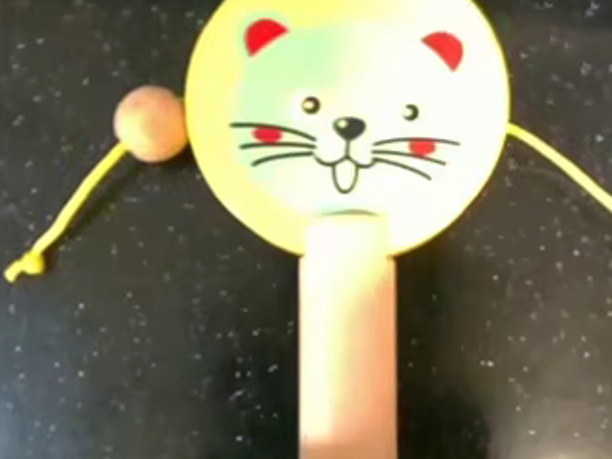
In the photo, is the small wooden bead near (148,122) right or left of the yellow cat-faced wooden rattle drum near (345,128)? left
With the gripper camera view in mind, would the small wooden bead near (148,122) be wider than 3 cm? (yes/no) No.
